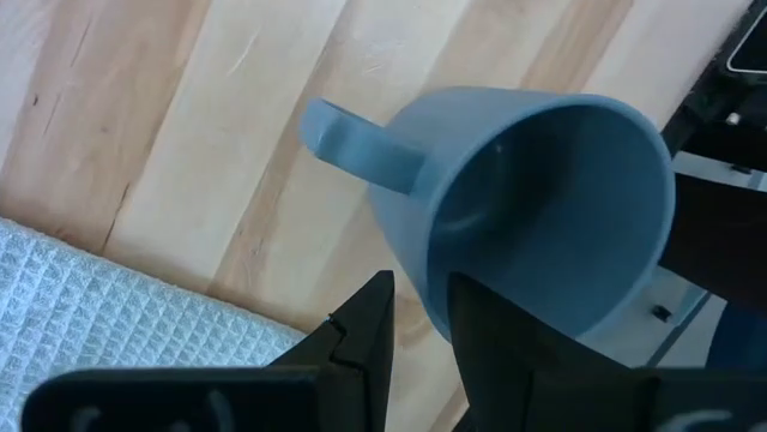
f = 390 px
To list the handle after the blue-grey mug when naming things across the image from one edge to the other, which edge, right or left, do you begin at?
right

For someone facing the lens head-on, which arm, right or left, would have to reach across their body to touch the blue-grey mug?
right

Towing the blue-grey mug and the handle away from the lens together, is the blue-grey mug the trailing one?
no

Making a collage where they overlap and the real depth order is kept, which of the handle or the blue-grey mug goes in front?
the handle

